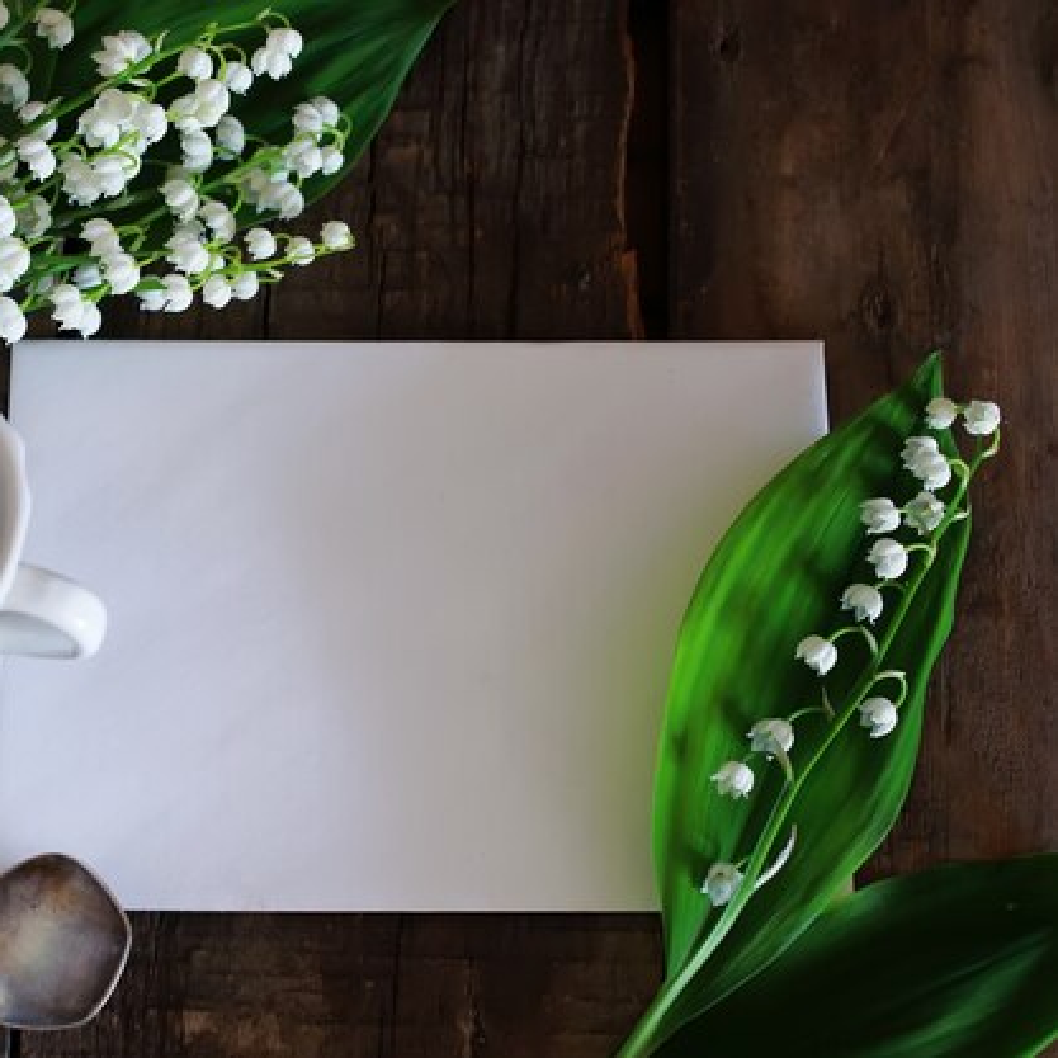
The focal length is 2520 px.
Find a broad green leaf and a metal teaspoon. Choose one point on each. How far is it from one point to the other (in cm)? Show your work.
Broad green leaf: at (767, 681), depth: about 52.8 cm
Metal teaspoon: at (1, 917), depth: about 52.8 cm
Difference across the image: about 16.8 cm
Depth difference = 52.8 - 52.8 = 0.0 cm
Distance = sqrt(difference across the image^2 + depth difference^2) = sqrt(16.8^2 + 0.0^2) = 16.8 cm
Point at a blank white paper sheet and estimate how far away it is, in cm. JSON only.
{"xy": [374, 610], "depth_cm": 54.2}
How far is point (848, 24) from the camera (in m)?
0.565
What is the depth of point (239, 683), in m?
0.538
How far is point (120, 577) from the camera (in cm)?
54.0
